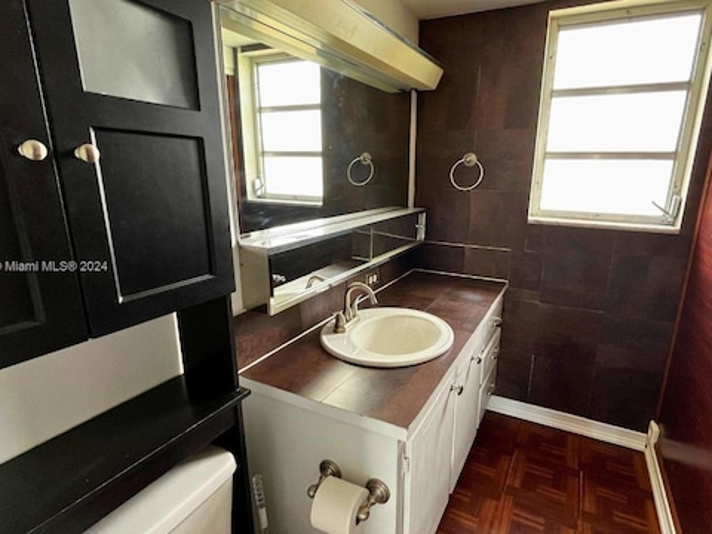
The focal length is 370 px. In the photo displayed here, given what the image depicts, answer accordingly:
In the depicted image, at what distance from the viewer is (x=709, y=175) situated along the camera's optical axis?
150 cm

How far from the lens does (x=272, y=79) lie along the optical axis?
4.41ft

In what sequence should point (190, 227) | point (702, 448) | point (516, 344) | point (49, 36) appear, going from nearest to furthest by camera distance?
point (49, 36) → point (190, 227) → point (702, 448) → point (516, 344)

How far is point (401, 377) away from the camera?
1.24 m

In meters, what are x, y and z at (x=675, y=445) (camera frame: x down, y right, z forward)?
(0.80, 1.44, 1.51)

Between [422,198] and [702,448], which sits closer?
[702,448]

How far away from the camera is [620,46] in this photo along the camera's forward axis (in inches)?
66.5

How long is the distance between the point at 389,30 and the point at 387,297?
3.97 ft

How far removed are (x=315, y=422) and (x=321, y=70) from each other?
1.33 metres

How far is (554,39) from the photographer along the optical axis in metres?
1.79

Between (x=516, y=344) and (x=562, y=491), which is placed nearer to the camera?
(x=562, y=491)

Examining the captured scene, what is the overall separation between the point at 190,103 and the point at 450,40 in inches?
67.0

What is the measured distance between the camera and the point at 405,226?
210cm

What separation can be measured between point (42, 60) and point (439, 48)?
6.31ft

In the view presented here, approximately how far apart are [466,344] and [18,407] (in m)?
1.30

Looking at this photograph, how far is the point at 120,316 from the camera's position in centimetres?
74

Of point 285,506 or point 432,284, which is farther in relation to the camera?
point 432,284

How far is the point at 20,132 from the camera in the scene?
0.60 m

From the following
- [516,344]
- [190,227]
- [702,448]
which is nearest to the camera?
[190,227]

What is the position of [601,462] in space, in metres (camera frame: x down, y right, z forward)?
(1.05, 1.33, 1.86)

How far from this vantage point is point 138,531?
837 mm

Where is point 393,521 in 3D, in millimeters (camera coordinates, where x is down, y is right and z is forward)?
(757, 119, 1098)

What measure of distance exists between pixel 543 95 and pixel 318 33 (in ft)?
4.14
